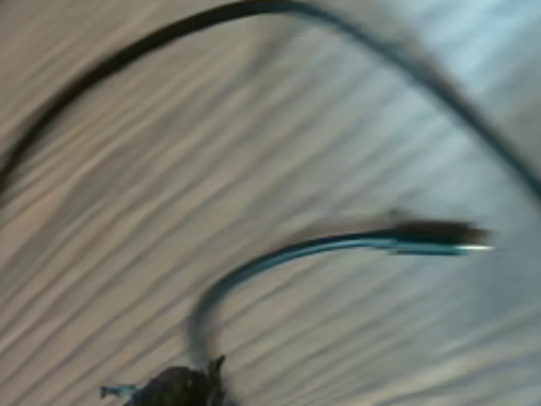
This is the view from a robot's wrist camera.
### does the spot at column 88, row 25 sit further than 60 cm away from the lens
no

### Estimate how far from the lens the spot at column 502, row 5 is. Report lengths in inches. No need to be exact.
The spot at column 502, row 5 sits about 8 in away.

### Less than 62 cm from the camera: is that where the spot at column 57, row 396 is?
yes

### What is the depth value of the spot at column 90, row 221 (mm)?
That's 286 mm.

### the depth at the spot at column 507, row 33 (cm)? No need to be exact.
Estimated at 20 cm.

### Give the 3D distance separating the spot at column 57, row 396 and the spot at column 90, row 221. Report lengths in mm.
That's roughly 82 mm.

